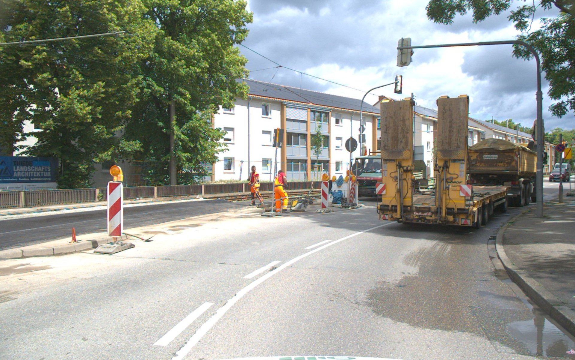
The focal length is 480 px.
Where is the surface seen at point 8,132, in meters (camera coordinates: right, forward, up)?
(-13.59, 23.15, 2.04)

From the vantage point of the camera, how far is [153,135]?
31.3 meters

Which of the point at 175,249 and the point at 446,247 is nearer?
the point at 175,249

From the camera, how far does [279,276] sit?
7.36 m

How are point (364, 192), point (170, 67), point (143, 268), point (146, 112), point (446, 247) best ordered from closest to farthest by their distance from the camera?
point (143, 268) → point (446, 247) → point (364, 192) → point (170, 67) → point (146, 112)

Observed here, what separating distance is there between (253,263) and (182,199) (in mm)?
17921

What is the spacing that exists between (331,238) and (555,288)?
5.87m

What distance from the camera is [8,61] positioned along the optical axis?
22.7 meters

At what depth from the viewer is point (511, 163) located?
71.2ft

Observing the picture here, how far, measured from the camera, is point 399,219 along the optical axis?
12.9 m

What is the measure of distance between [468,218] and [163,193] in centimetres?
1808

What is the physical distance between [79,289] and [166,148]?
26584 millimetres

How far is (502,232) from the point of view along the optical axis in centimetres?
1223

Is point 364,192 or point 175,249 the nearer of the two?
point 175,249

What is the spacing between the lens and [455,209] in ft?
40.5

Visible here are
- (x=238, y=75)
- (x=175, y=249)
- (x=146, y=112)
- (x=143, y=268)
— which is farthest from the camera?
(x=238, y=75)

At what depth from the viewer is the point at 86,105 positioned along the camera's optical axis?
75.5 ft

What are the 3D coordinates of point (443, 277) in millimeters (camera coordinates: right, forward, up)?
(2316, 7427, -1473)

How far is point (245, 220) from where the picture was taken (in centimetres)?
1528

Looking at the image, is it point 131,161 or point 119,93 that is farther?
point 131,161

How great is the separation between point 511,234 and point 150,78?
919 inches

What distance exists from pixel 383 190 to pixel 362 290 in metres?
6.94

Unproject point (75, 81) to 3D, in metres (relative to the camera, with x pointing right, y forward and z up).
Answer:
(-10.31, 22.96, 4.31)
